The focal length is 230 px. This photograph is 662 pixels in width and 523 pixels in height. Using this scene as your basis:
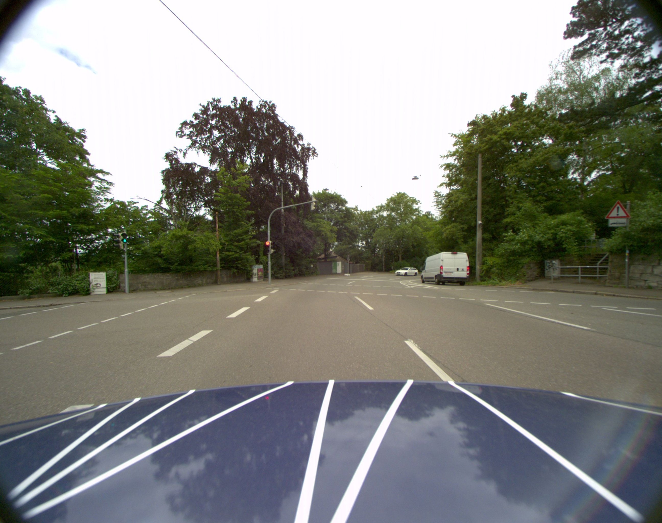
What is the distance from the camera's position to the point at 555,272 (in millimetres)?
14090

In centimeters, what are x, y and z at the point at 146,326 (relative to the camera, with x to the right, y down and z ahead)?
(-534, 178, 668)

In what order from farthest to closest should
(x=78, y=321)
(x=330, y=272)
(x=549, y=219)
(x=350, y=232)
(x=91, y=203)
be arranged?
(x=330, y=272)
(x=350, y=232)
(x=549, y=219)
(x=91, y=203)
(x=78, y=321)

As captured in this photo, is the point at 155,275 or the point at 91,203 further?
the point at 155,275

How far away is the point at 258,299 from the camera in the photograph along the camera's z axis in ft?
35.5

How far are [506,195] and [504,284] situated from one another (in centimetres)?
779

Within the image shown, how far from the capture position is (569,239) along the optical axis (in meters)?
13.1

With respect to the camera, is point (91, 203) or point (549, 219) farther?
point (549, 219)

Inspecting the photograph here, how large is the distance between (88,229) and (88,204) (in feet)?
4.93

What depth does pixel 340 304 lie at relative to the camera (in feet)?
31.4

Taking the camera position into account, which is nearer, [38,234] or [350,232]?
[38,234]

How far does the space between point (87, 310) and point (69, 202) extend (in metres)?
6.82

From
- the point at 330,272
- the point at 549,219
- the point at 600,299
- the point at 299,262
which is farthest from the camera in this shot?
the point at 330,272

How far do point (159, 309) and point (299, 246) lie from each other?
1747 cm

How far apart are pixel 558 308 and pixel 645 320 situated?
180 cm

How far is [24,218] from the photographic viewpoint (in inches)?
425

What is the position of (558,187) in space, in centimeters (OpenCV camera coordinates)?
(1549, -522, 1590)

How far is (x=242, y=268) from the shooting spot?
57.9 feet

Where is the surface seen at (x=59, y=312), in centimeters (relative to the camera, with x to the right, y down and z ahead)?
(-1054, 189, 900)

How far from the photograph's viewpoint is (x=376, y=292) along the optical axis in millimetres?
13055

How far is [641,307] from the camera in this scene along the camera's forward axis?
295 inches

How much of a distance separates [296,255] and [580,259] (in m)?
22.2

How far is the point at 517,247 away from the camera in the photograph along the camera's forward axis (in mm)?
14364
